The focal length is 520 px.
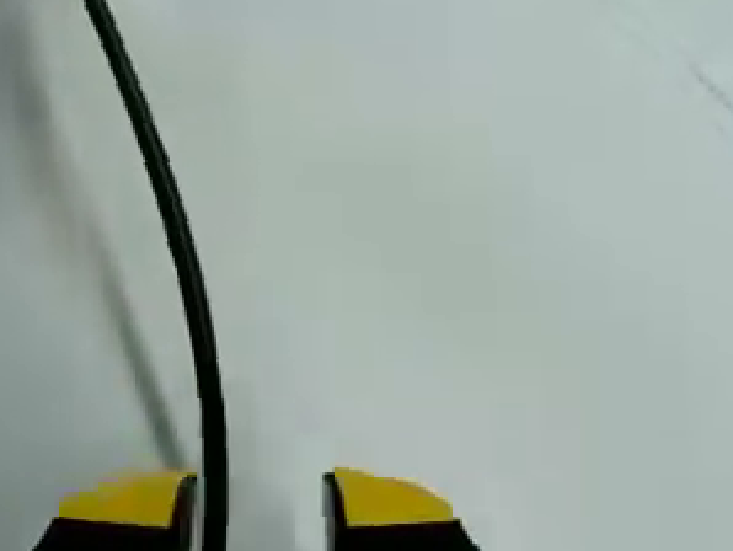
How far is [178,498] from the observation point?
89 millimetres

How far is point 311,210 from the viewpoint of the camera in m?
0.213

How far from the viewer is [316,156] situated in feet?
0.748

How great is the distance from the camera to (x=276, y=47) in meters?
0.269

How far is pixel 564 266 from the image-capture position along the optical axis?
21.8 cm

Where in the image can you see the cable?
[183, 252]

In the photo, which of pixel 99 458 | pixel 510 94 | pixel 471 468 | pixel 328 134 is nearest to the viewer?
pixel 99 458

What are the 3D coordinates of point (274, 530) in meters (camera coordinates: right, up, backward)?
(-0.024, -0.080, -0.148)

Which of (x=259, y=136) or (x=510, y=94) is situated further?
(x=510, y=94)

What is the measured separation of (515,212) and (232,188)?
125 mm

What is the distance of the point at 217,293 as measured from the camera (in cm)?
18.6

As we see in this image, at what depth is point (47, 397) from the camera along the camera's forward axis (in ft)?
0.501

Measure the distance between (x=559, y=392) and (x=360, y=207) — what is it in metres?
0.110

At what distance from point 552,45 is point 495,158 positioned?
13.1 centimetres

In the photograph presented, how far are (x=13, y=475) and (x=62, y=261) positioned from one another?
88 millimetres

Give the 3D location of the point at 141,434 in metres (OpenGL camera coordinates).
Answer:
(-0.071, -0.054, -0.155)

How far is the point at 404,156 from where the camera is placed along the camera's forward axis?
0.236 metres

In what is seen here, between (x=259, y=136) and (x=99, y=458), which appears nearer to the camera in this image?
(x=99, y=458)
